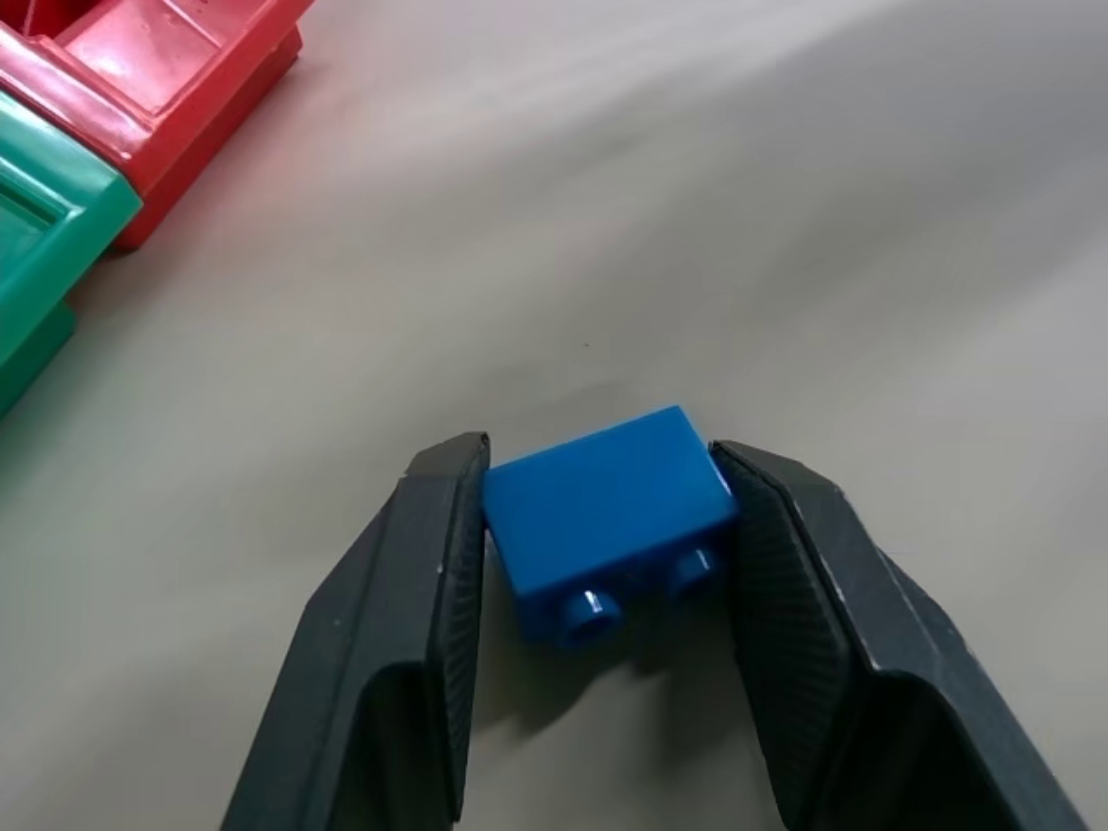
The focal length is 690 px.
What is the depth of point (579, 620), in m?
0.086
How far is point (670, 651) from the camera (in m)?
0.088
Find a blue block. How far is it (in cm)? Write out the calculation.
Pixel: (606, 516)
Edge pixels: (505, 567), (729, 489)
Size in pixels = √((729 − 505)² + (567 − 489)²) = 237 px
Physical size ≈ 3.1 cm
Depth = focal length × physical size ÷ size in pixels = 690 × 3.1 ÷ 237 = 9.0 cm
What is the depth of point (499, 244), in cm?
13.6
